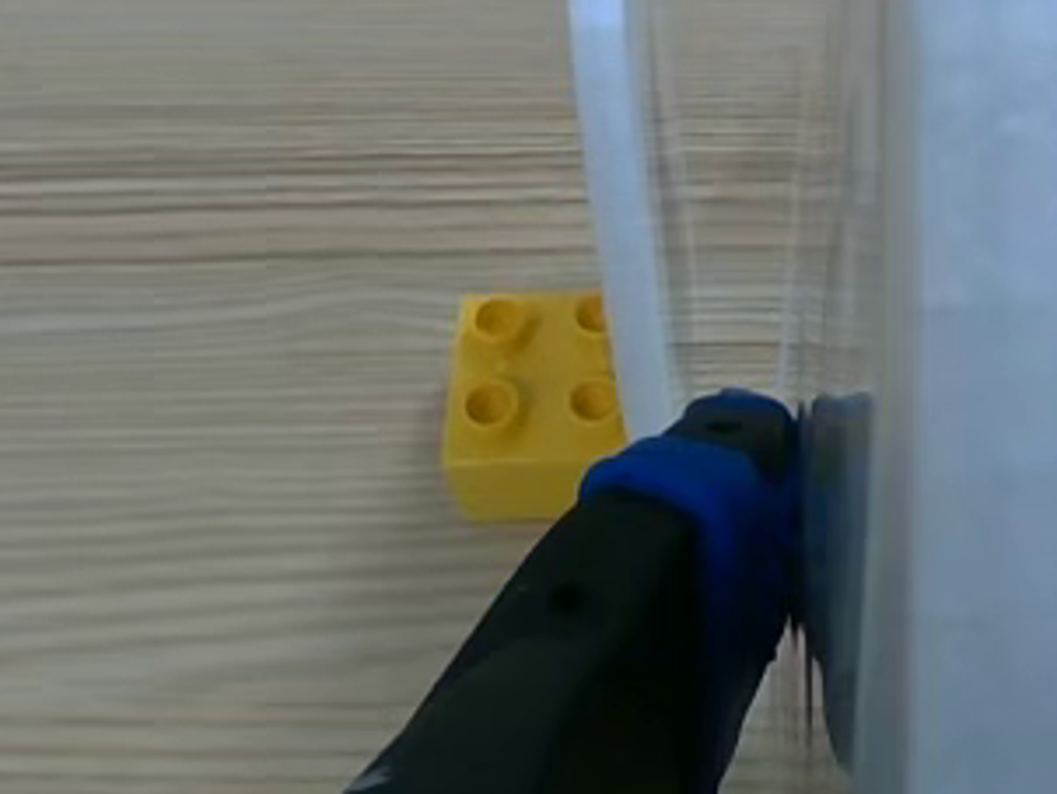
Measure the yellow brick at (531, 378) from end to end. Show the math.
True size: about 3.7 cm
Edges: (528, 293), (536, 521)
Size in pixels = sqrt((536 - 528)^2 + (521 - 293)^2) = 228 px
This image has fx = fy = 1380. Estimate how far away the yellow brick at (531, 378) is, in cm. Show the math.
Depth = focal length * true size / size in pixels = 1380 * 3.7 / 228 = 22.4 cm
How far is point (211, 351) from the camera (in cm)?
24.4
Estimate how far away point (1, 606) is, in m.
0.219
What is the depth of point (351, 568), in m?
0.222
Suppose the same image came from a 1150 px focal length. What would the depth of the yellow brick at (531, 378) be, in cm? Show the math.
Depth = focal length * true size / size in pixels = 1150 * 3.7 / 228 = 18.7 cm
